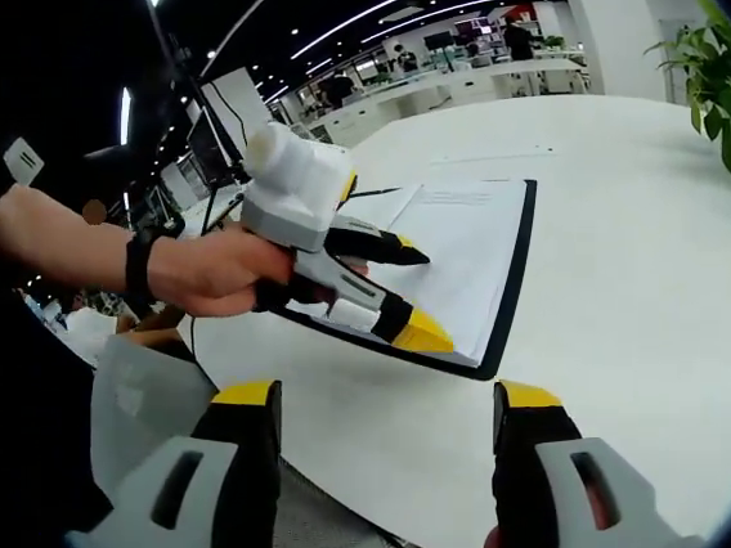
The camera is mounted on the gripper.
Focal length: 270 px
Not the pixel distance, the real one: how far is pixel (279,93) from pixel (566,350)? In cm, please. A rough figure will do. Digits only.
607
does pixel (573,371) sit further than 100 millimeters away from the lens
Yes
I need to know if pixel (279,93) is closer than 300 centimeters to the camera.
No
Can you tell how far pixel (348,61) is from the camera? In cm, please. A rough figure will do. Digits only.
442
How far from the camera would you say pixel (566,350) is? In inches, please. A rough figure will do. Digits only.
7
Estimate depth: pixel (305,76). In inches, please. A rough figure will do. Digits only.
176
